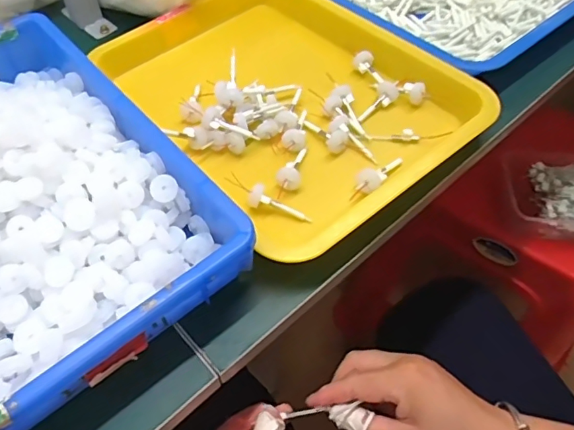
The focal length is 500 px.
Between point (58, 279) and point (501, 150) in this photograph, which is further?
point (501, 150)

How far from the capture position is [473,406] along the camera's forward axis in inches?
14.29

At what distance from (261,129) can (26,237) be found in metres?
0.219

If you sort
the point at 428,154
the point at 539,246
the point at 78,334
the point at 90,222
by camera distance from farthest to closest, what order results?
1. the point at 539,246
2. the point at 428,154
3. the point at 90,222
4. the point at 78,334

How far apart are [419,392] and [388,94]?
0.265 m

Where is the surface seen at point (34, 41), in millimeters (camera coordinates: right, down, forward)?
(-259, -178, 479)

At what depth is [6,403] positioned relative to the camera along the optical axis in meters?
0.260

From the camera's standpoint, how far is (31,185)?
365 mm

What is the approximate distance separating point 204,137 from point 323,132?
0.107 meters

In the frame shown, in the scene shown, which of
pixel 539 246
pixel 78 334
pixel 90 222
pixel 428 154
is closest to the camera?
pixel 78 334

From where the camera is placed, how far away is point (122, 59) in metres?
0.498

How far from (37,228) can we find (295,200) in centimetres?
20.6

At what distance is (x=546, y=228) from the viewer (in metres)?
0.679

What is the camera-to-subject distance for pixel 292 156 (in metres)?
0.441

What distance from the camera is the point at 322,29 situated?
1.765ft

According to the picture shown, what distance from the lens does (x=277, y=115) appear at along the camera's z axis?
0.453 metres

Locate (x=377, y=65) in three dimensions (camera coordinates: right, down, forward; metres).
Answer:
(0.089, -0.151, 0.510)

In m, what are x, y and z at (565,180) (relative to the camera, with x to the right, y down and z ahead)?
(0.359, -0.046, 0.695)

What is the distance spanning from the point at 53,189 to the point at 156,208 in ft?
0.271

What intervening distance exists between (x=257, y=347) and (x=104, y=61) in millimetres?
333

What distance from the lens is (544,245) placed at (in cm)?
68.5

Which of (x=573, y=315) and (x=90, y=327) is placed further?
(x=573, y=315)

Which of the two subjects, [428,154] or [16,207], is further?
[428,154]
